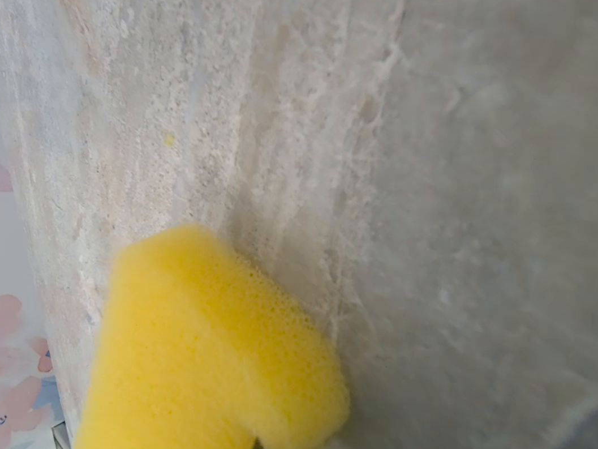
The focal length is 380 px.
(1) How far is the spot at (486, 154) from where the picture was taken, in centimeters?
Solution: 6.6 cm from the camera.
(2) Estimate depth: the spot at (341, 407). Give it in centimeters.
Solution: About 9.4 cm.
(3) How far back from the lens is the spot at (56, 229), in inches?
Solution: Roughly 9.6 in from the viewpoint.
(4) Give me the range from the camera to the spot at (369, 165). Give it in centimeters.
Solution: I'd estimate 8.1 cm.
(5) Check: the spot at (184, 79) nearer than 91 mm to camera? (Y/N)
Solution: N
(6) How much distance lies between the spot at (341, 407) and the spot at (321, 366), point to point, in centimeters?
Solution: Roughly 1.1 cm.
